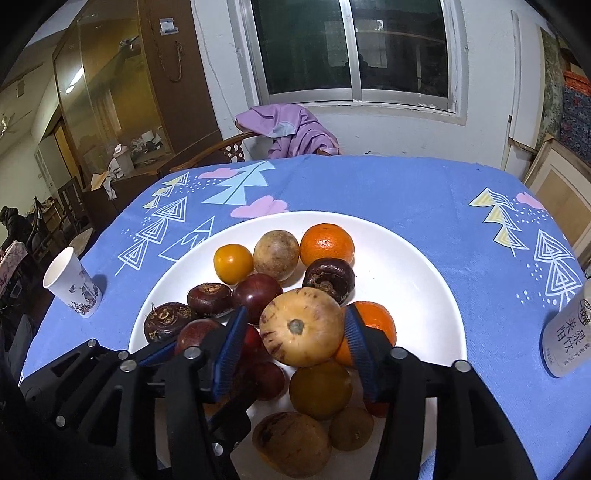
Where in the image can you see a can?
(571, 338)

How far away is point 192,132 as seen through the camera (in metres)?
1.00

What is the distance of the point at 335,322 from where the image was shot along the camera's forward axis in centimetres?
11.4

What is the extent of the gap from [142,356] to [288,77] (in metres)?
1.41

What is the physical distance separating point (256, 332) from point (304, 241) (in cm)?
8.5

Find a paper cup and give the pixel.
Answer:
[72, 283]

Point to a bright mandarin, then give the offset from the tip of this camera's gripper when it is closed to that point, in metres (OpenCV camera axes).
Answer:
[327,246], offset (0.023, -0.041, 0.052)

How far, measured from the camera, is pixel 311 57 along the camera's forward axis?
90.2 centimetres

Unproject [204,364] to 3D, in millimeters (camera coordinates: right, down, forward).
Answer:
(-35, 42, 73)

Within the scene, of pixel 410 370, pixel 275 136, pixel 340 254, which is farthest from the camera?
pixel 275 136

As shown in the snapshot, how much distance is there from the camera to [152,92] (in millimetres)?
674

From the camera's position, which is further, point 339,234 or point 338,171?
point 338,171

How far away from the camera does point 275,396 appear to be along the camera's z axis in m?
0.12

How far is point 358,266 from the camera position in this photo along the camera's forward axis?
0.20 metres

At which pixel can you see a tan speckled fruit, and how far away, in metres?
(301, 325), 0.113 metres

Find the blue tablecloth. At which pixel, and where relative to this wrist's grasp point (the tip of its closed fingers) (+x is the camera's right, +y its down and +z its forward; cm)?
(406, 188), offset (15.8, -12.8, 16.4)

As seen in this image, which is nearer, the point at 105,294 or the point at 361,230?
the point at 361,230

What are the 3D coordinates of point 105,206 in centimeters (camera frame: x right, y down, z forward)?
(-123.7, -29.2, 106.4)

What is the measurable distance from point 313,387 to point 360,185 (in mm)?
276

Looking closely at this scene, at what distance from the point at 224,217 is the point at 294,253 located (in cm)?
16.9

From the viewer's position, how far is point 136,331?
0.15 meters

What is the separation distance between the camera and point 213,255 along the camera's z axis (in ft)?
0.73

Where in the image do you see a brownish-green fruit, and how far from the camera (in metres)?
(320, 390), 0.106 metres
